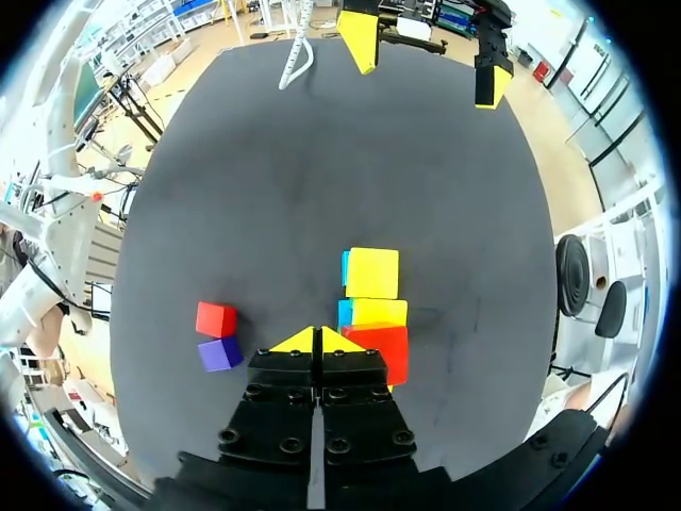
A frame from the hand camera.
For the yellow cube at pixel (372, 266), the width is 0.031 m.
